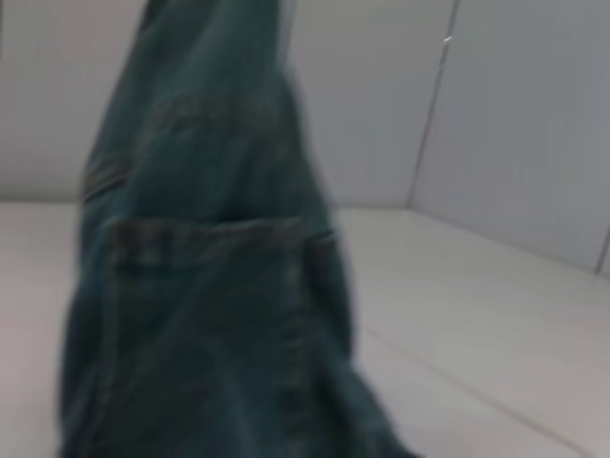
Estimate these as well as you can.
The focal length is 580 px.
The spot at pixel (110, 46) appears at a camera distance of 68.6 centimetres.
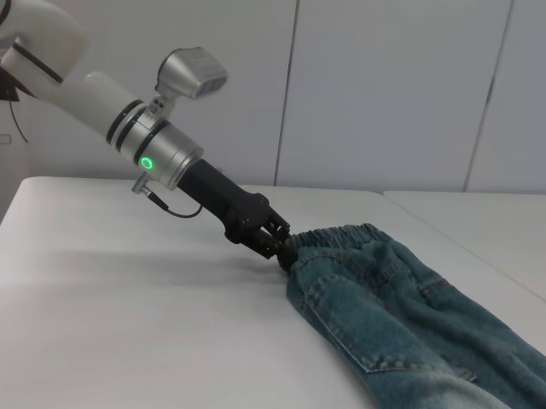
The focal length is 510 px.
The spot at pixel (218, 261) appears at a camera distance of 58.2 centimetres.
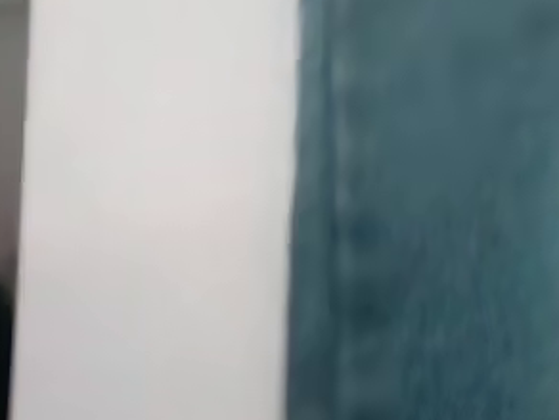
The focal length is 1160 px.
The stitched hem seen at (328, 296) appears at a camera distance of 27.6 centimetres.
